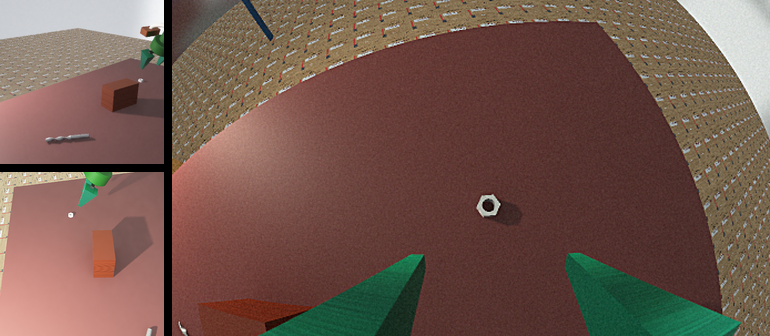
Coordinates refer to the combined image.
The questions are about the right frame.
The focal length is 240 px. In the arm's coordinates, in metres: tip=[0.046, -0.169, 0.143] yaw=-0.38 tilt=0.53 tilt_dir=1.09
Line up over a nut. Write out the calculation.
Nut: pixel (491, 199)
Where the gripper would land: (483, 259)
Error right in the image ≈ 0.005 m
Error up in the image ≈ 0.046 m
Image right, in the arm's axes = (cos(yaw), sin(yaw)) = (cos(-0.38), sin(-0.38)) = (0.929, -0.371)
Image up, in the arm's axes = (-sin(yaw), cos(yaw)) = (0.371, 0.929)
Move = error right * image right + error up * image up = 0.005 * (0.929, -0.371) + 0.046 * (0.371, 0.929) = (0.022, 0.041) m
New position = tip + move = (0.046, -0.169) + (0.022, 0.041) = (0.068, -0.128) m
Distance to move = sqrt(0.022^2 + 0.041^2) = 0.047 m
Lined up before the move (within 0.02 m)? 0.047 >= 0.02, so no
